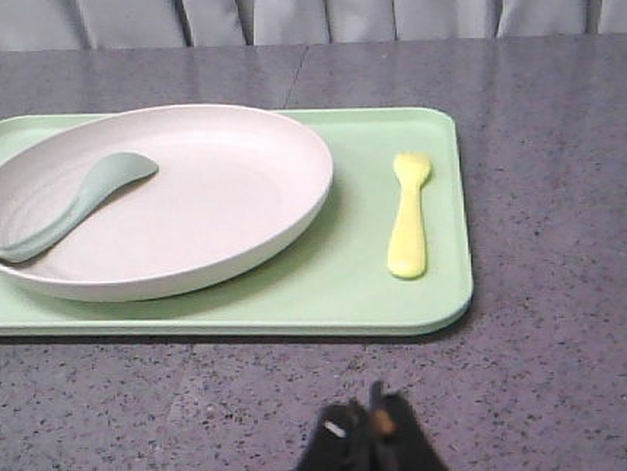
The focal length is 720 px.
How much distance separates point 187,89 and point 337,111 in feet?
0.572

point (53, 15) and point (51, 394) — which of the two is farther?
point (53, 15)

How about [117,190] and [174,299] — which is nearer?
[174,299]

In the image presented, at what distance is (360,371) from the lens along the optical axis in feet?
1.132

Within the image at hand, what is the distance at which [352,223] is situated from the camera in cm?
45.5

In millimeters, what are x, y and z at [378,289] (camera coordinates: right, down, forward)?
(36, 30, 394)

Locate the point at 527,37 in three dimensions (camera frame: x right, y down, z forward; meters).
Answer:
(0.218, -0.202, 0.732)

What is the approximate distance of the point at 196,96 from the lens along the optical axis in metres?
0.663

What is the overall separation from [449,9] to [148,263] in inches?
17.90

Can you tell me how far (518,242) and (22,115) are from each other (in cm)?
42.0

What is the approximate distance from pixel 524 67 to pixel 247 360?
438mm

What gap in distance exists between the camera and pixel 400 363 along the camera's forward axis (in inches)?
13.64

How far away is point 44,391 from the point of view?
0.354 m

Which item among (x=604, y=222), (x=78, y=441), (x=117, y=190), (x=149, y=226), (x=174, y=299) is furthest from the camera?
(x=117, y=190)

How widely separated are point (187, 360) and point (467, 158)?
0.871 ft

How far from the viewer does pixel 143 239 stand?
0.458 metres

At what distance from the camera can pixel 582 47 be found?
69.5 centimetres

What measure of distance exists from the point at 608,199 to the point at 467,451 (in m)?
0.232

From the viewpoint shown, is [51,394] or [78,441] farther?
[51,394]

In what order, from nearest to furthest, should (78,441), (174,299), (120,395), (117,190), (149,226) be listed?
(78,441) → (120,395) → (174,299) → (149,226) → (117,190)

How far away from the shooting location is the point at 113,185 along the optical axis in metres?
0.493

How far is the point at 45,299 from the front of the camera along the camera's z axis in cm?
41.4

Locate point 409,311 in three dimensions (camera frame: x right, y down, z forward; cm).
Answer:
(5.0, 4.0, 37.5)
